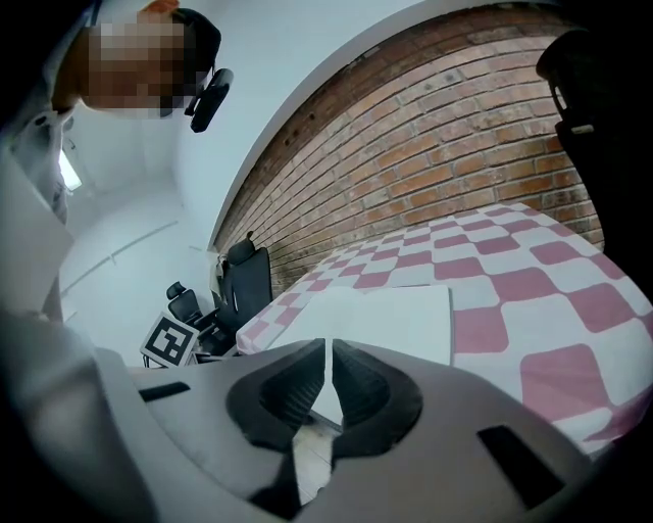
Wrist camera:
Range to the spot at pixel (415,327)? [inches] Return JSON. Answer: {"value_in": 6.8}
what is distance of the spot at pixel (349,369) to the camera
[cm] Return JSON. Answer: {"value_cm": 8.1}
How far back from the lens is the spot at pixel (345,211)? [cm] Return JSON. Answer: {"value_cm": 69.3}
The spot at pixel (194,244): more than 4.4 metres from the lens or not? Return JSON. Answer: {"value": false}
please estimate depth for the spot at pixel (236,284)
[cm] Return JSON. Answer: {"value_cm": 106.9}
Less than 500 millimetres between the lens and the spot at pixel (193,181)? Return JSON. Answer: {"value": false}
